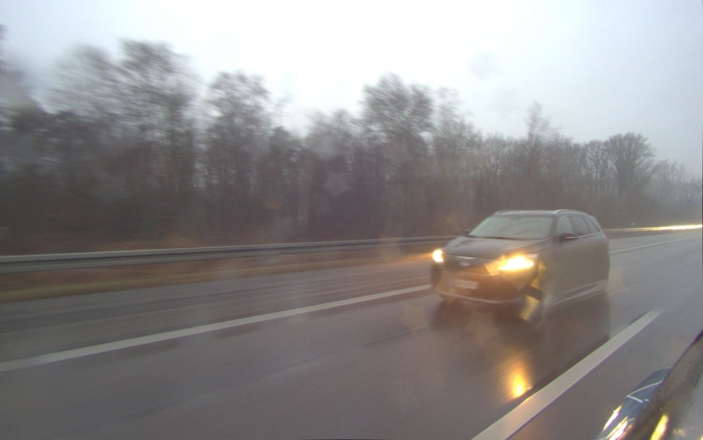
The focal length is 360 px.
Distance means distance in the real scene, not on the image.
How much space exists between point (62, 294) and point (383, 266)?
7.90 m

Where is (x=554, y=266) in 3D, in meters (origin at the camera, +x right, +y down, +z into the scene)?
(3.41, 0.81, 5.97)

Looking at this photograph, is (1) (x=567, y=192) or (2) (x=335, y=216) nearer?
(2) (x=335, y=216)

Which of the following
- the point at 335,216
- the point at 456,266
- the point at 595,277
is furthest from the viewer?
the point at 335,216

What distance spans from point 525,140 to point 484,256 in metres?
46.4

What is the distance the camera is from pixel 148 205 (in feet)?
140

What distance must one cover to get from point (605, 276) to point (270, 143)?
43950 mm

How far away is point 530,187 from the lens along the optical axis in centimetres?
4594

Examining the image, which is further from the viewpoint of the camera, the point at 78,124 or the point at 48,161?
the point at 78,124

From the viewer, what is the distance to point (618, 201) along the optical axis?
45.7 m

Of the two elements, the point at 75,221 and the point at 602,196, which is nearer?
the point at 75,221

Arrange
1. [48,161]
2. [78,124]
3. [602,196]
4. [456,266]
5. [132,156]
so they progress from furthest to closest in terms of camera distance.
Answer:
1. [602,196]
2. [132,156]
3. [78,124]
4. [48,161]
5. [456,266]

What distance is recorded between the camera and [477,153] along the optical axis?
249ft

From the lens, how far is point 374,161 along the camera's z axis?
42166mm

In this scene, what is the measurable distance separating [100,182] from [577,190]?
157 ft

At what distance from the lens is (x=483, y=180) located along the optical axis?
2617cm

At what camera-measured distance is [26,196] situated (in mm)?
10430

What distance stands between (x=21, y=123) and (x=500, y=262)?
12.6 metres

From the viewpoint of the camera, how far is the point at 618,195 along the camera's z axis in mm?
47024

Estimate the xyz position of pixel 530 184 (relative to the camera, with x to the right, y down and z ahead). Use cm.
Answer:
(2318, -385, 4584)

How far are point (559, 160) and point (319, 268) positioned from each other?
43775mm

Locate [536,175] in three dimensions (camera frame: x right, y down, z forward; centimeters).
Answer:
(2399, -486, 4593)

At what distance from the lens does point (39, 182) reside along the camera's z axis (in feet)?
34.3
